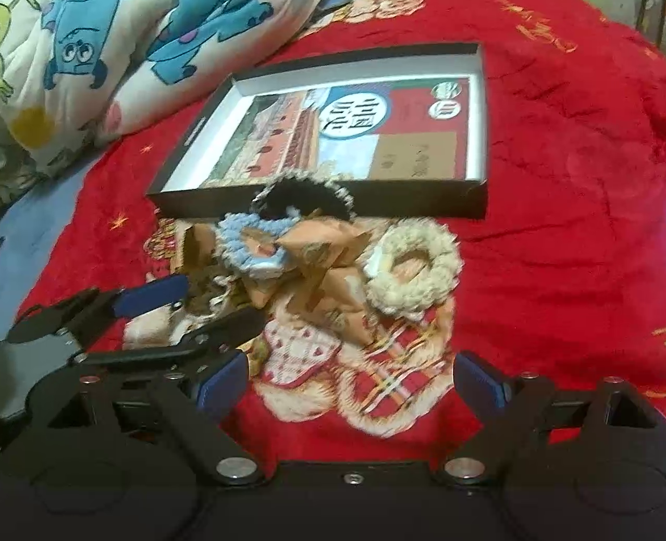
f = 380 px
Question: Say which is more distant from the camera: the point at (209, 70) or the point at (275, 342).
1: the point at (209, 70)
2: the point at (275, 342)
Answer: 1

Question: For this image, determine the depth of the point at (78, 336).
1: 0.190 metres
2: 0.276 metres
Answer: 1

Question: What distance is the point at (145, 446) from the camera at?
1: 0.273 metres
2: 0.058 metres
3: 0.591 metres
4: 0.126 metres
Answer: 2

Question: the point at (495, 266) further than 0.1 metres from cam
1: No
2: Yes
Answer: 2

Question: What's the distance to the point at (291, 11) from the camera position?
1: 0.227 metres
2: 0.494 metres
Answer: 2

